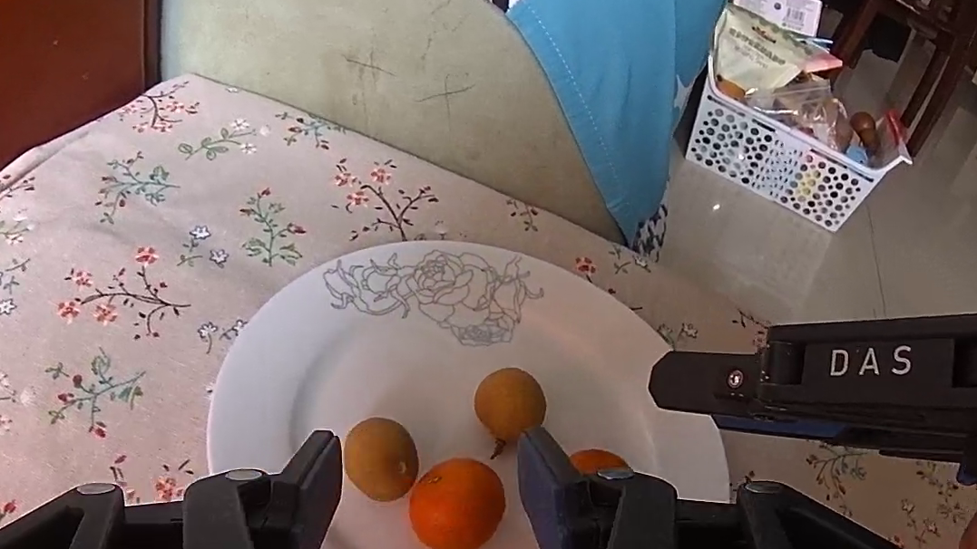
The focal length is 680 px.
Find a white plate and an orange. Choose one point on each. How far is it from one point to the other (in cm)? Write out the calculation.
White plate: pixel (398, 329), depth ≈ 29.1 cm
Orange: pixel (454, 509), depth ≈ 21.3 cm
Offset across the image ≈ 5.9 cm
Depth offset = 29.1 - 21.3 = 7.8 cm
Straight-line distance = √(offset across the image² + depth offset²) = √(5.9² + 7.8²) = 9.8 cm
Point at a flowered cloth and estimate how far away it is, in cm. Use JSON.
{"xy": [51, 341], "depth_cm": 25.5}
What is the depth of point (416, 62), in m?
0.352
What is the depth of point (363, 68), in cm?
36.7
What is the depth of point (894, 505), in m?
0.272
